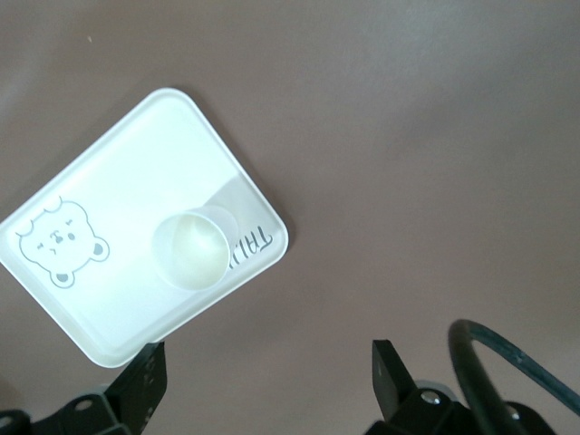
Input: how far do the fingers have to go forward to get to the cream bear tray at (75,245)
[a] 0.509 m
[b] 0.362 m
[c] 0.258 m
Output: [c] 0.258 m
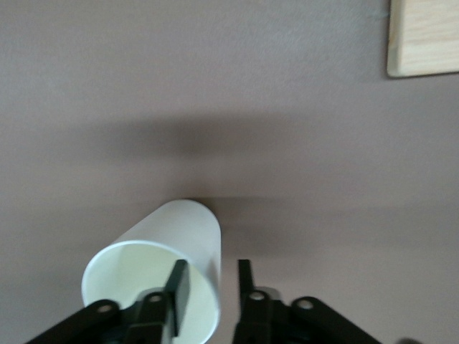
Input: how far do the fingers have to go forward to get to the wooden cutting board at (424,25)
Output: 0.011 m
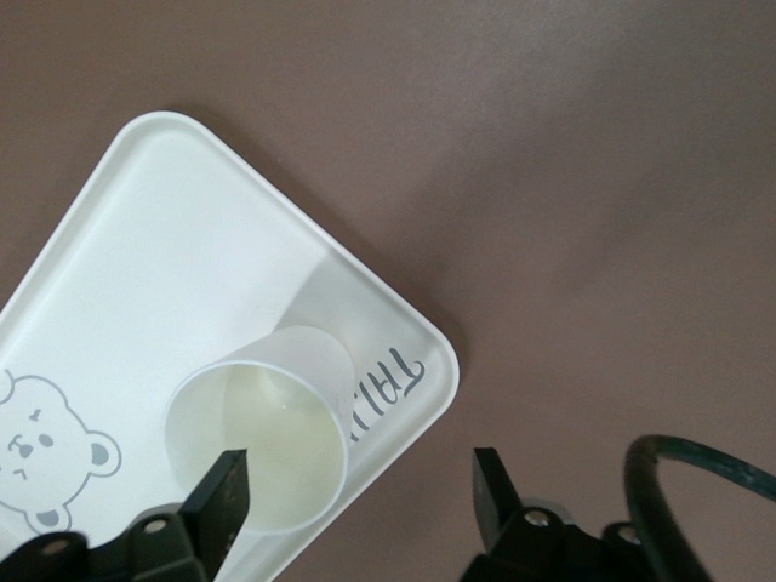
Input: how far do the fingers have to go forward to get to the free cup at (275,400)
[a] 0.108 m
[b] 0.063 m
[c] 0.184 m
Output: [a] 0.108 m
